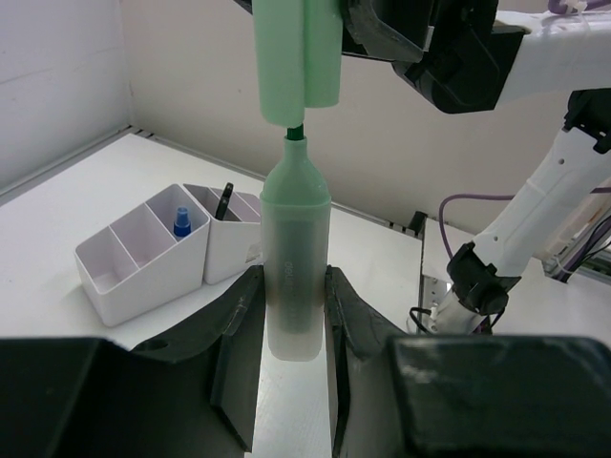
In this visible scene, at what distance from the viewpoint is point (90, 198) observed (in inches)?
25.55

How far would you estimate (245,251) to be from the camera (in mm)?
573

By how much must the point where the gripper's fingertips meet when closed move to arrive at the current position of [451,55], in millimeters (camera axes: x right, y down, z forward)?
(96, -129, 85)

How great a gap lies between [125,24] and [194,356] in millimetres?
929

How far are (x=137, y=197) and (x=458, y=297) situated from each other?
57.4cm

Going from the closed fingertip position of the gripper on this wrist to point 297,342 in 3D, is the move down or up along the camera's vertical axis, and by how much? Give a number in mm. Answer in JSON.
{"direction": "down", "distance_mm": 26}

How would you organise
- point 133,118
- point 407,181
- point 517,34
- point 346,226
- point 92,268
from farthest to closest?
point 133,118, point 407,181, point 346,226, point 92,268, point 517,34

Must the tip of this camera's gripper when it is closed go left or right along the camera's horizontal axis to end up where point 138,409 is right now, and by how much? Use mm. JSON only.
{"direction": "left", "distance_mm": 16}

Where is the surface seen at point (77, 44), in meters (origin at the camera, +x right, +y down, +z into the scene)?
(-0.436, -0.359, 0.697)

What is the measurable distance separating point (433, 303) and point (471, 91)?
1.499ft

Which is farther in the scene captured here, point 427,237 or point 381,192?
point 381,192

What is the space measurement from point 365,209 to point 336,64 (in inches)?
31.65

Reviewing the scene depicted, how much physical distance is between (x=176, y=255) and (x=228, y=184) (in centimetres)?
11.9

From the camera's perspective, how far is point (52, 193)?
0.638 m

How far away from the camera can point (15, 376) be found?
32 millimetres

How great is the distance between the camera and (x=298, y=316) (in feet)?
0.459

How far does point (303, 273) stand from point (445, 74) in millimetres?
185

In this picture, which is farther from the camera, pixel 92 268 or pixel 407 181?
pixel 407 181

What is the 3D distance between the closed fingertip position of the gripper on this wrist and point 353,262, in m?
0.548

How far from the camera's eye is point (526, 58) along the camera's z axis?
264mm

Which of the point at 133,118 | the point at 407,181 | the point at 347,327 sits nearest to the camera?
the point at 347,327

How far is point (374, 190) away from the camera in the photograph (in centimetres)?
85.8

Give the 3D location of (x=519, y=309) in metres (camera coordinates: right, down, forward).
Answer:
(0.395, 0.141, 0.690)

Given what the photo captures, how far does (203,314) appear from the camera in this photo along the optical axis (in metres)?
0.095

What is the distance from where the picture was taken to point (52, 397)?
33mm

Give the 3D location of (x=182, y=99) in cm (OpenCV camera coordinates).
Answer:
(-28.7, -30.7, 84.8)
